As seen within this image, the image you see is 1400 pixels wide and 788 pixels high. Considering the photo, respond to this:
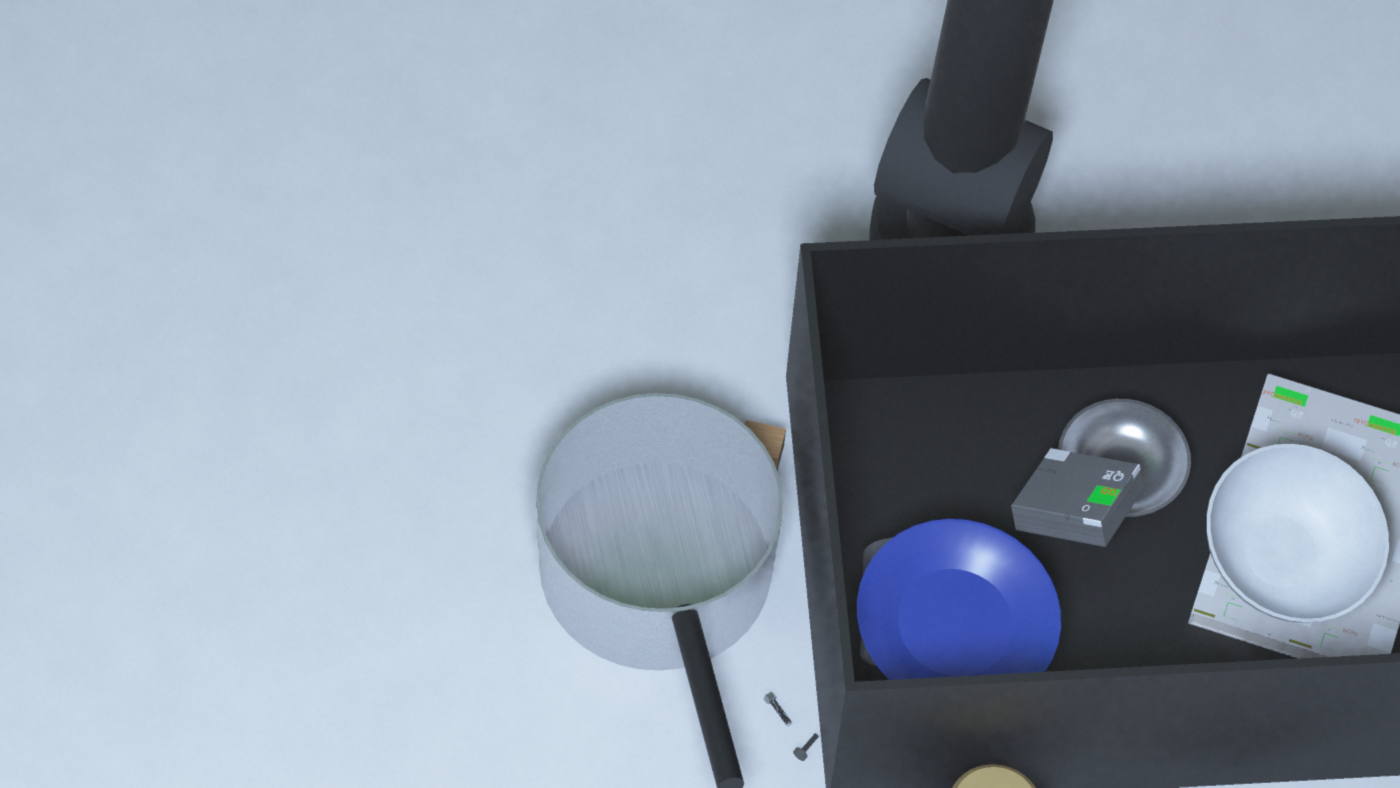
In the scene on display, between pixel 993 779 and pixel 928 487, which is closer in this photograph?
pixel 993 779

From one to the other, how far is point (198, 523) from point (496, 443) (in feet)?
0.85

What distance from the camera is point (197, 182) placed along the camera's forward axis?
374.9 centimetres

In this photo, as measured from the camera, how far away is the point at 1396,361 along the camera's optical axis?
3.70 metres

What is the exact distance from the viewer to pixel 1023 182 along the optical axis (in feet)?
11.78

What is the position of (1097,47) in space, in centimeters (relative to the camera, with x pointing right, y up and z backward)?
(35.6, 31.0, -385.2)

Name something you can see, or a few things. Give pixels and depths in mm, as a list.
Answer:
- box (1077,497): 3535 mm
- bowl (1297,533): 3583 mm

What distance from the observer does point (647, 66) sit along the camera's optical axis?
382.4 centimetres

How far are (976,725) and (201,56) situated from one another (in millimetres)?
971

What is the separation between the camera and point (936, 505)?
361.8cm

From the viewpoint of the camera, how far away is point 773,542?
3469 mm

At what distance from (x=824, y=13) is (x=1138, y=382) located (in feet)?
1.50

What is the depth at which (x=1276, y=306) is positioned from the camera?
11.872 feet

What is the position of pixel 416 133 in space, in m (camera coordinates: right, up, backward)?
(-0.249, 0.229, -3.781)

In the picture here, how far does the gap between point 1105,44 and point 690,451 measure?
22.69 inches

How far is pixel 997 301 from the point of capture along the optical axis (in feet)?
11.73

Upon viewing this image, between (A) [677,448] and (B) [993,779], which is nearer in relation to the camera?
(B) [993,779]

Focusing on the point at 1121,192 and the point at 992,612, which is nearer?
the point at 992,612
